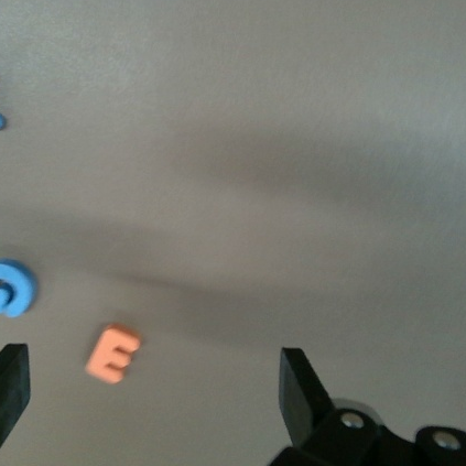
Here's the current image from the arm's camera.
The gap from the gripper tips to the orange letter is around 8.0 cm.
